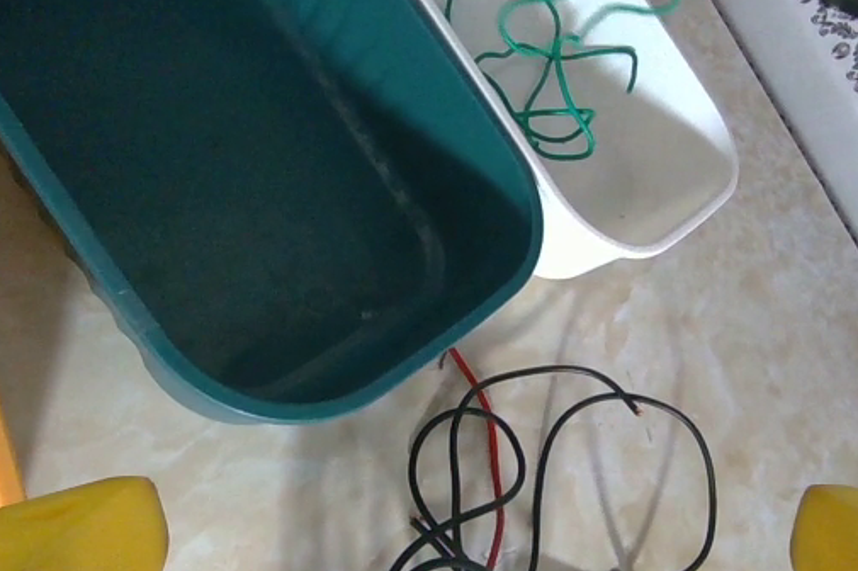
[request] To set a sponge in the opposite half of the image from the part of the white bin seen at (660, 172), should the robot put it in the left or right half?
[reply] Left
[request] With sorted(objs, key=lambda o: o.x), would the teal bin seen at (293, 199) appear after or before a detection at the image's centre column?
[reply] Before
